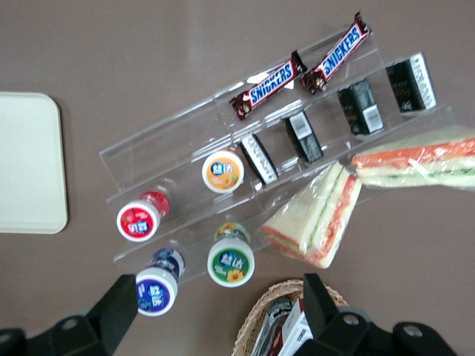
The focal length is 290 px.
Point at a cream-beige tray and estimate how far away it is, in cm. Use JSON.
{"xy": [30, 163], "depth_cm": 54.0}
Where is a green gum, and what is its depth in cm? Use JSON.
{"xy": [231, 259], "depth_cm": 33.0}
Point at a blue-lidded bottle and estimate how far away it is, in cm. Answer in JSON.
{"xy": [157, 291], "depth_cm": 33.7}
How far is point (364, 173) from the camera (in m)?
0.38
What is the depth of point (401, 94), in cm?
41.1
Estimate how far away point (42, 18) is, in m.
0.50
